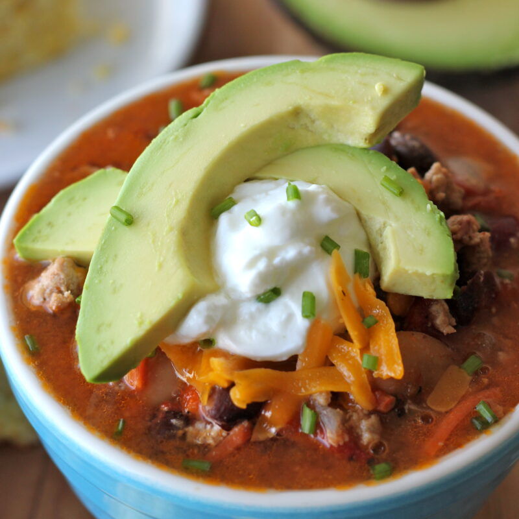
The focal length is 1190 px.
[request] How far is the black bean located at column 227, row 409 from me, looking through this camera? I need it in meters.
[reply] 0.258
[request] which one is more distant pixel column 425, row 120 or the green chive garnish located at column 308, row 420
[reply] pixel column 425, row 120
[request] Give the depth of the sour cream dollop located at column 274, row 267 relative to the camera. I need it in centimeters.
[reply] 25.5
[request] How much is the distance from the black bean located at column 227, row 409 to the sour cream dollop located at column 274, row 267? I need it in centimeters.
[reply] 3.2
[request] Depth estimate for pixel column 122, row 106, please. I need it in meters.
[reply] 0.335
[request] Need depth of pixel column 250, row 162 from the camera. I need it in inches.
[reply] 10.8
